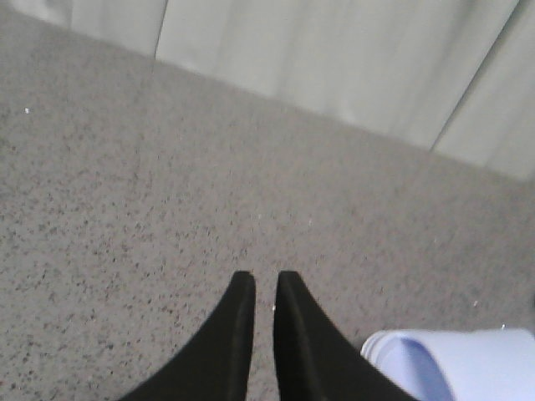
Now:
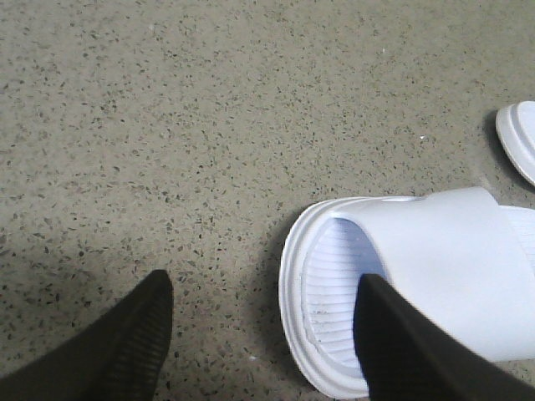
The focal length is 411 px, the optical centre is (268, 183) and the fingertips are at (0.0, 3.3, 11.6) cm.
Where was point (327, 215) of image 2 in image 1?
[391, 337]
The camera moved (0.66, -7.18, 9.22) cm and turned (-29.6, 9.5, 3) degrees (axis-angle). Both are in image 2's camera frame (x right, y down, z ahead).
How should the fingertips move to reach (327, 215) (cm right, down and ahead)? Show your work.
Same point in image 1: (391, 337)
Lens distortion: small
Without the rotation = (391, 337) rotated by (29.6, -9.5, -3) degrees = (316, 111)
Parallax in y = 111 - 215 = -104 px
Pixels from centre = 111 - 183 = -72 px
Depth = (focal length * move down - pixels from centre * move ahead) / parallax = (411 * (-7.18) - (-72) * 9.22) / (-104) = (-2950.98 - (-663.84)) / (-104) = -2287.14 / (-104) = 22.0 cm
Right of the camera = (x - centre x) * depth / focal length = (327 - 268) * 22.0 / 411 = 3.2 cm
Down from the camera = (y - centre y) * depth / focal length = (215 - 183) * 22.0 / 411 = 1.7 cm
From the fingertips = (right, down, depth) - fingertips = (3.2, 1.7, 22.0) - (0.0, 3.3, 11.6) = (3.2, -1.6, 10.4) cm
Is that point where the fingertips would close? no
